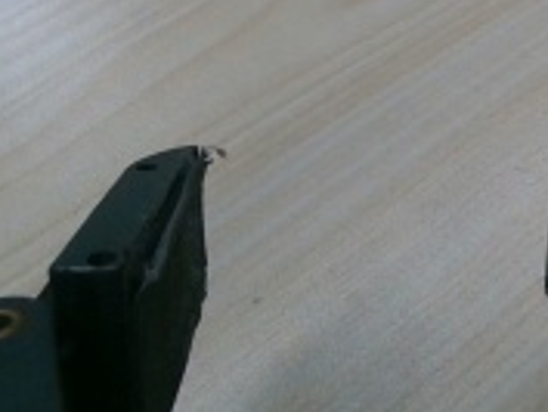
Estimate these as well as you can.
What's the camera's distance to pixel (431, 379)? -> roughly 13.2 centimeters
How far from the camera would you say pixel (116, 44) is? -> roughly 19.2 centimeters
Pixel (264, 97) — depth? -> roughly 17.4 centimeters
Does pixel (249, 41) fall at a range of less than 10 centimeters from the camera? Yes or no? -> no
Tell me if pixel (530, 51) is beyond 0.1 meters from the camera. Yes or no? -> yes
